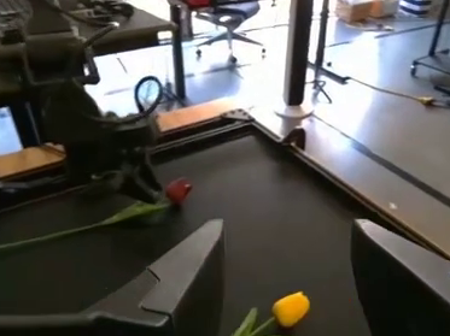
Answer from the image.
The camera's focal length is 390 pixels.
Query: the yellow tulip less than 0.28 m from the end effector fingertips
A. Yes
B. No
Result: B.
